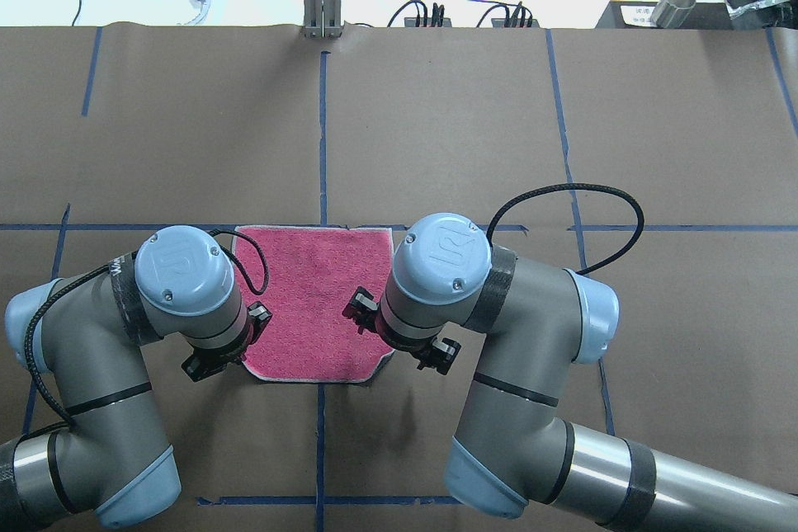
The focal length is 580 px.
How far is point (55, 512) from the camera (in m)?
0.48
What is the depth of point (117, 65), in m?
0.99
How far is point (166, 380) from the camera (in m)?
0.81
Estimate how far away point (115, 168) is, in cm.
93.1
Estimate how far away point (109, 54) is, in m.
1.00
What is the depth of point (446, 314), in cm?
51.0
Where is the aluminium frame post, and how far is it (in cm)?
(322, 18), 99.1 cm
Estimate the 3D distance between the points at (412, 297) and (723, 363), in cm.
59.0
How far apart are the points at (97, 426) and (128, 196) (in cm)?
51.9
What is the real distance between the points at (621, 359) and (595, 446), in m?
0.40
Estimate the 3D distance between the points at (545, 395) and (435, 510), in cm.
33.8
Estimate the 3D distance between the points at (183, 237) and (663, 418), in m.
0.69
